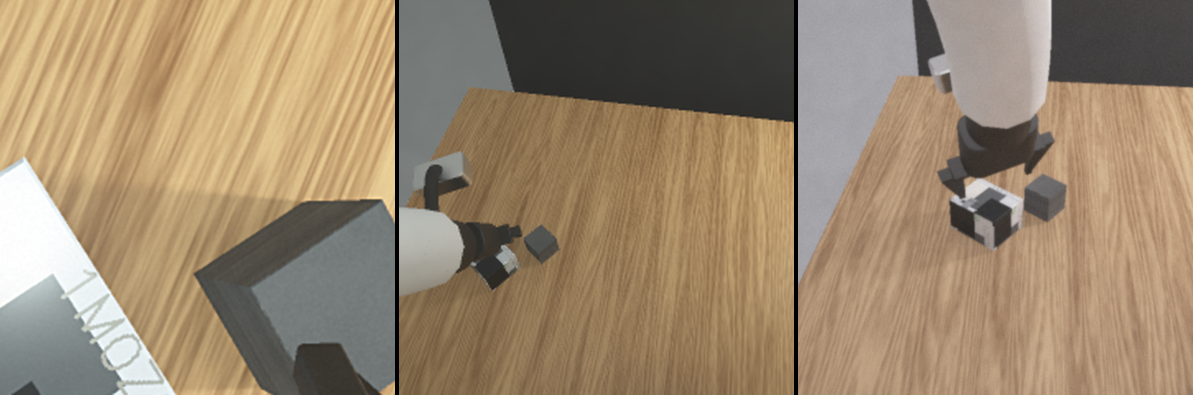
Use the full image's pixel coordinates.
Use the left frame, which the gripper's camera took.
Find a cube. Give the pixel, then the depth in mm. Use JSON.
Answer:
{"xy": [326, 294], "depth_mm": 150}

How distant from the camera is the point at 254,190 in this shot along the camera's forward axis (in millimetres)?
182

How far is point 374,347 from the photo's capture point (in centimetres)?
15.4

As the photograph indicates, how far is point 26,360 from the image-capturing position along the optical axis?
0.403 ft

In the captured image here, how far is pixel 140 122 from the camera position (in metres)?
0.17

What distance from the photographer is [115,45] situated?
0.17 m

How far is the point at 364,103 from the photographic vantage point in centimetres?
19.3

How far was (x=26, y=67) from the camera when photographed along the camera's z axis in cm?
16.4

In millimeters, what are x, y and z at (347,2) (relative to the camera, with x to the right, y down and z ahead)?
(37, -49, 192)

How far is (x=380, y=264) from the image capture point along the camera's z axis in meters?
0.15
